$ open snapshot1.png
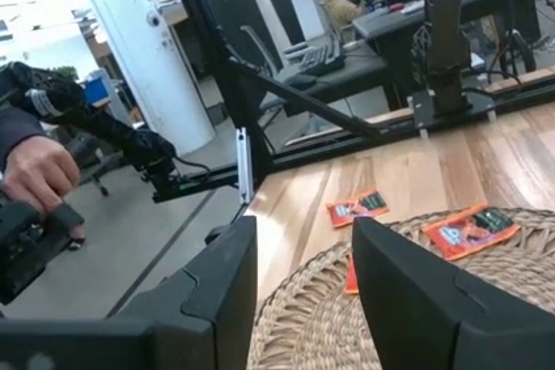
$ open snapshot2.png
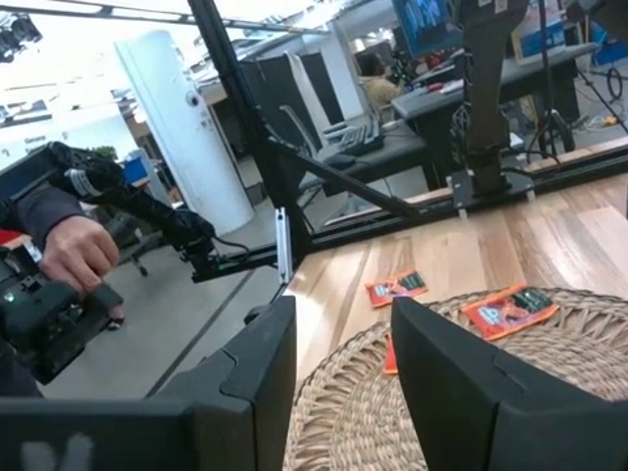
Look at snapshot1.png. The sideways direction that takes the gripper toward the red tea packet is right.
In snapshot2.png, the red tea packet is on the right.
